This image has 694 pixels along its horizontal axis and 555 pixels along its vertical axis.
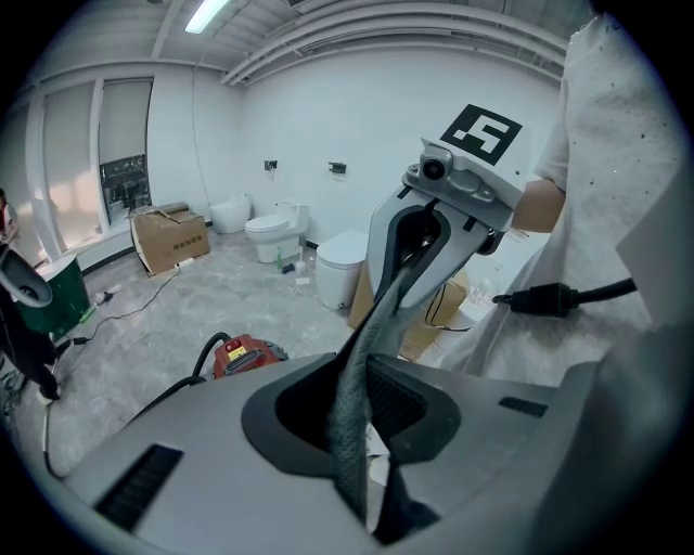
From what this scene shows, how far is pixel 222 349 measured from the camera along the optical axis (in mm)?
464

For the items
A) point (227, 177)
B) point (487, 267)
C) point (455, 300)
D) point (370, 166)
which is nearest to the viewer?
point (455, 300)

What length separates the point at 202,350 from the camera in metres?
0.765

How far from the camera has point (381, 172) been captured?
1.421 m

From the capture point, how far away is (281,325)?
1.090 meters

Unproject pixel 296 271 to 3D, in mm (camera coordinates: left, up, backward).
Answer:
(518, 31, -1689)

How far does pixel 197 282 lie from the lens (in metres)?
1.234

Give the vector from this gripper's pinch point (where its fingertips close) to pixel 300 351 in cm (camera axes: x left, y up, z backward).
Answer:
(28.9, -43.5, -84.7)

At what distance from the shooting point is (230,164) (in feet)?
7.021

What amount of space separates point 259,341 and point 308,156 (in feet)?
6.602

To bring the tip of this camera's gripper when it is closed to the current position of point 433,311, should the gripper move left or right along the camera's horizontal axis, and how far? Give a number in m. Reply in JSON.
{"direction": "right", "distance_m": 0.445}

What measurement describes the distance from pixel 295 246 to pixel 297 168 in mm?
1006

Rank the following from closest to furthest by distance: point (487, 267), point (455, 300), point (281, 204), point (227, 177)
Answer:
1. point (455, 300)
2. point (487, 267)
3. point (281, 204)
4. point (227, 177)

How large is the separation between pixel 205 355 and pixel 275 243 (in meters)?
1.255

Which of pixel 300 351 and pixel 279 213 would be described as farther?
pixel 279 213

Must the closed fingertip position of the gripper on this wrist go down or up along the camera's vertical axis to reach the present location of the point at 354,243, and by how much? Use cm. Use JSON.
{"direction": "up", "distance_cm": 30.8}

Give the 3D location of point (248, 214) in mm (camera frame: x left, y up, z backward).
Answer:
(1592, 996, -2384)

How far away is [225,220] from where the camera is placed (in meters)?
2.085

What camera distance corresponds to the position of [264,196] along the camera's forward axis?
7.462 feet

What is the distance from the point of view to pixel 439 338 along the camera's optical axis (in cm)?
112.7

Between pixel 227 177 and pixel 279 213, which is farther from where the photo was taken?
pixel 227 177

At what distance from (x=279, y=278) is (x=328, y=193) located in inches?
42.97

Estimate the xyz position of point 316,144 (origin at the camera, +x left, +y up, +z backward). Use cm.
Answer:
(33.8, 149.2, -157.9)

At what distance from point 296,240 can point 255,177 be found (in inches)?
57.68

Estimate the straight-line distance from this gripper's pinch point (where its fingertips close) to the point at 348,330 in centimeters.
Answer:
112.5

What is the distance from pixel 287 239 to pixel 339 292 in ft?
3.260
